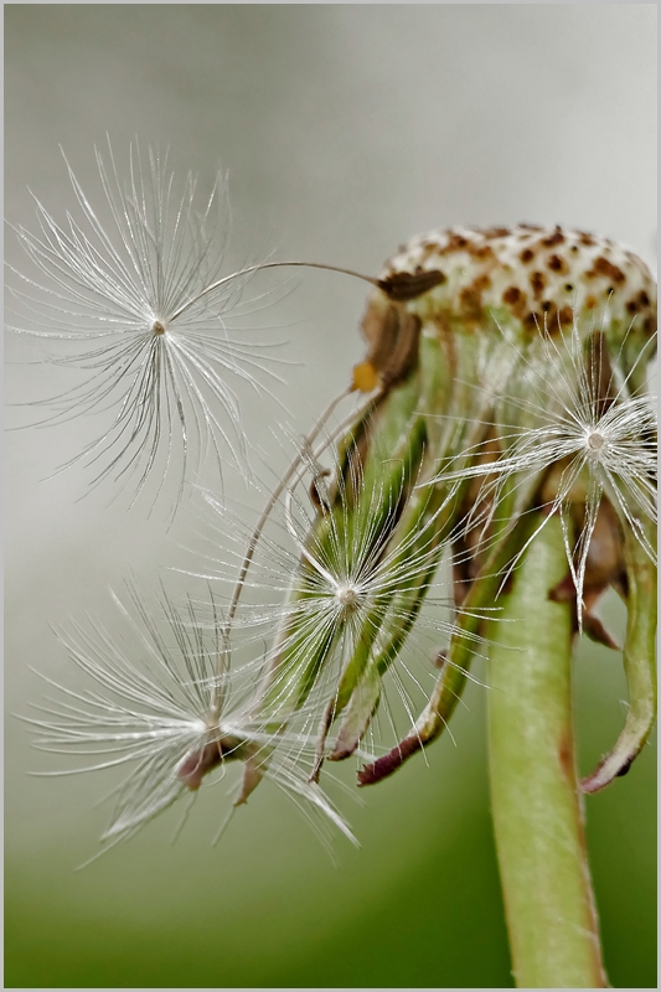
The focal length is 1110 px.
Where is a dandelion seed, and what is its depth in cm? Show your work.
Pixel: (146, 321)
Opposite edges: (109, 145), (181, 482)
Size in the image = sqrt((181 - 109)**2 + (482 - 145)**2) = 345 px
Real size ~ 1.4 cm
Distance from the camera = focal length * real size / size in the image = 1110 * 1.4 / 345 = 4.5 cm
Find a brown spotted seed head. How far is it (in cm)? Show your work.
Pixel: (506, 289)
Opposite edges: (370, 304), (650, 274)
Size in the image = sqrt((650 - 370)**2 + (304 - 274)**2) = 282 px
Real size ~ 1.1 cm
Distance from the camera = focal length * real size / size in the image = 1110 * 1.1 / 282 = 4.3 cm
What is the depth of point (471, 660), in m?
0.046
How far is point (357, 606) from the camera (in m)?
0.043
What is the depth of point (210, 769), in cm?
4.5
